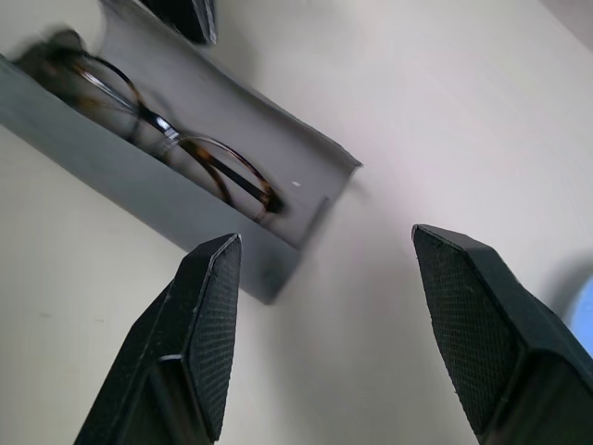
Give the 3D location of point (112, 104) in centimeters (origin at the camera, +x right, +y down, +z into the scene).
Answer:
(-8.8, -5.8, 17.8)

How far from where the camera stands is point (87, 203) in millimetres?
164

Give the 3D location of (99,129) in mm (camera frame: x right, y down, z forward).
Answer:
(-80, -39, 151)

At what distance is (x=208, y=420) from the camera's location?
0.07 m

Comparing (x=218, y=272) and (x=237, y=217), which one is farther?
(x=237, y=217)

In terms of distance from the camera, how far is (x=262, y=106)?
211 millimetres

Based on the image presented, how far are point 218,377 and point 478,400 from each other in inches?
1.97

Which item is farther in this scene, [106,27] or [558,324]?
[106,27]

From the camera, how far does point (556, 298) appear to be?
0.21m

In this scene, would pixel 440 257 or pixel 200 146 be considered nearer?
pixel 440 257

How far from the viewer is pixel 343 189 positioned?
205 millimetres

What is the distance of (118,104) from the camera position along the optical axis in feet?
0.59

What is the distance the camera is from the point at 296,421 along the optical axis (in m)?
0.13

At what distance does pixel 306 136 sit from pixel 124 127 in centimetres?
9.7

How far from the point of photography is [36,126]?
152 millimetres

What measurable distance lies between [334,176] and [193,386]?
0.528 ft
